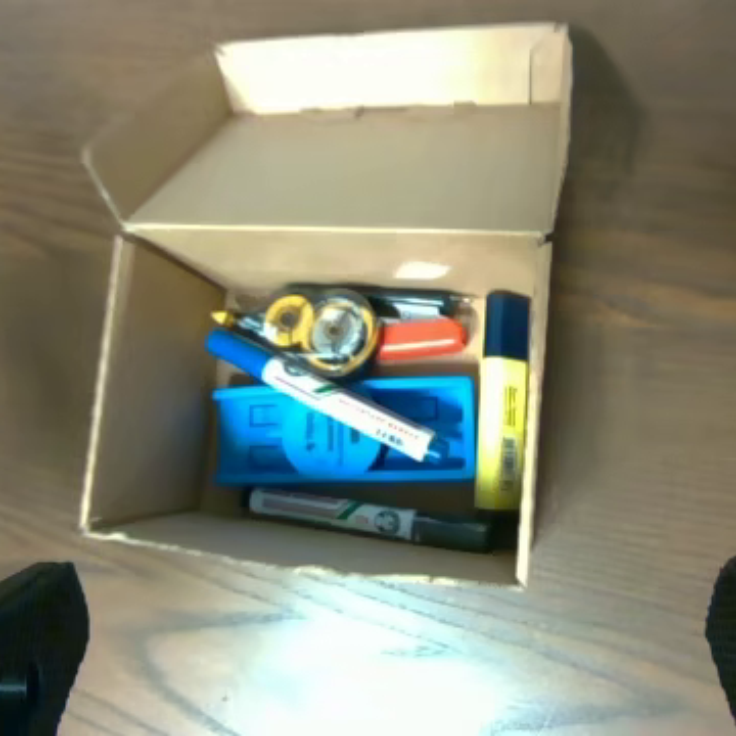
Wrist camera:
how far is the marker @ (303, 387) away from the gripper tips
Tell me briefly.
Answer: 244 mm.
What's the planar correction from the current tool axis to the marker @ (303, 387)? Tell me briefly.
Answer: Shift 45 mm left and 77 mm down.
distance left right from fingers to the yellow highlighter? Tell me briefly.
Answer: My estimate is 55 mm right.
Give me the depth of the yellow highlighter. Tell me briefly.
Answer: Looks like 329 mm.
